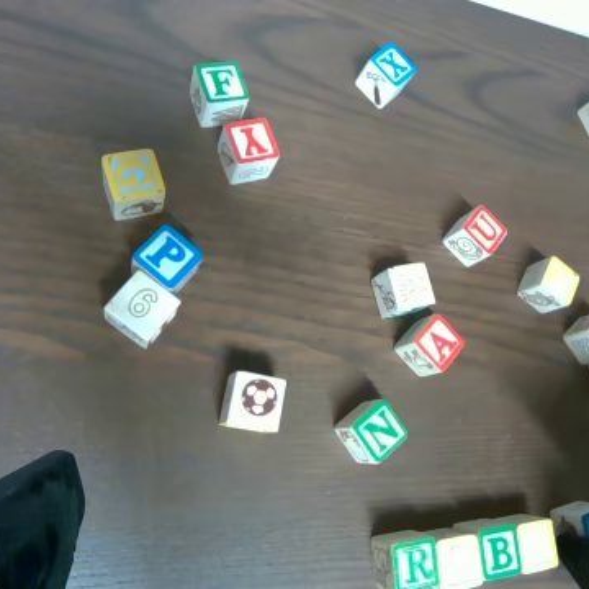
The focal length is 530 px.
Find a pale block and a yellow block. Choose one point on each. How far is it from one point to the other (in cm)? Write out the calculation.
Pale block: at (256, 391), depth ~ 30.5 cm
Yellow block: at (131, 174), depth ~ 31.1 cm
Gap in the image plane ~ 14.6 cm
Depth gap = 31.1 - 30.5 = 0.6 cm
Distance = sqrt(gap in the image plane**2 + depth gap**2) = sqrt(14.6**2 + 0.6**2) = 14.6 cm
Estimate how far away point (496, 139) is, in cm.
47.0
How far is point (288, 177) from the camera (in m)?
0.384
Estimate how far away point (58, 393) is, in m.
0.295
